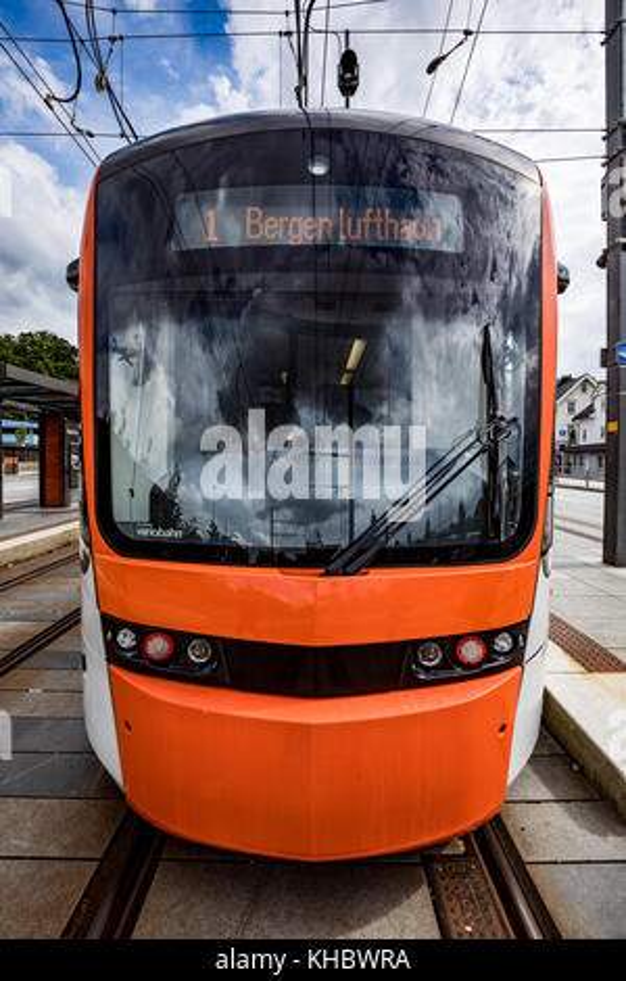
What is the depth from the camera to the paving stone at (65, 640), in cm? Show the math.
Edges: (45, 649), (80, 627)
True span across the view ≈ 36.9 cm
Span in the image = √((80 − 45)² + (649 − 627)²) = 41 px
Focal length ≈ 520 px
Distance from the camera = focal length × true span / span in the image = 520 × 36.9 / 41 = 468.0 cm
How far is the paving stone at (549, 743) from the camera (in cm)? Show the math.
Edges: (533, 752), (565, 752)
True span across the view ≈ 18.2 cm
Span in the image = 565 − 533 = 32 px
Distance from the camera = focal length × true span / span in the image = 520 × 18.2 / 32 = 295.8 cm
